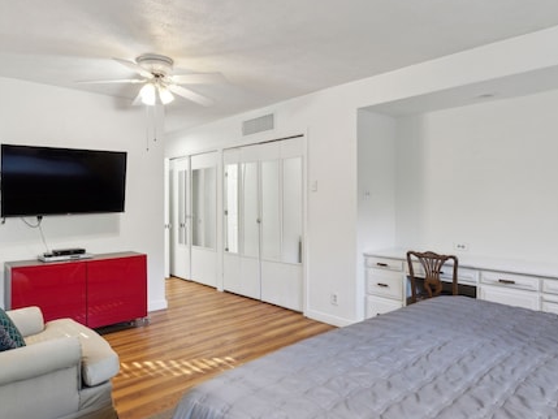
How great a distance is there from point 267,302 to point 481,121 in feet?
10.2

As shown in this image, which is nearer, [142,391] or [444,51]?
[142,391]

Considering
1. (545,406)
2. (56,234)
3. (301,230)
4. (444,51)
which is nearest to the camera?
(545,406)

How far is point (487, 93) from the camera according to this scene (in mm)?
3611

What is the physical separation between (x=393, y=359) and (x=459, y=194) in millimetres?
2921

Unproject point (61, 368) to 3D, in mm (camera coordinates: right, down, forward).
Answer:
(-1101, 806, 1943)

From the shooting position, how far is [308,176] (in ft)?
14.9

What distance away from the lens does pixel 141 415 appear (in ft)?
7.94

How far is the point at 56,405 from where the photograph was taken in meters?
1.94

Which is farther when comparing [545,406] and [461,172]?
[461,172]

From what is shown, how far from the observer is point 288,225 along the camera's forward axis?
4904mm

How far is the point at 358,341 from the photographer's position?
6.01 ft

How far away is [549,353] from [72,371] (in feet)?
7.26

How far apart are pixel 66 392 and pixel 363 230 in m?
3.01

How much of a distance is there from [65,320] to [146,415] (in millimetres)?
942

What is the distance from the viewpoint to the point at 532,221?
373cm

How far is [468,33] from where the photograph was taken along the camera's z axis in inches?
117

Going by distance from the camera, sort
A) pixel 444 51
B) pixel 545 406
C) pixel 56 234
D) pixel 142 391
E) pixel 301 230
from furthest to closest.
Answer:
pixel 301 230, pixel 56 234, pixel 444 51, pixel 142 391, pixel 545 406

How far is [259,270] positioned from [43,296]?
2602 millimetres

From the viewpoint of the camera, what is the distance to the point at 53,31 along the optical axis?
2.65m

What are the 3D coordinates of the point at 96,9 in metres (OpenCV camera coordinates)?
(-1.12, -1.23, 2.37)

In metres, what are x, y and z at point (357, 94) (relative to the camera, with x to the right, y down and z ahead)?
(0.76, -1.14, 4.04)

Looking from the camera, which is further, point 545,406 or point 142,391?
point 142,391
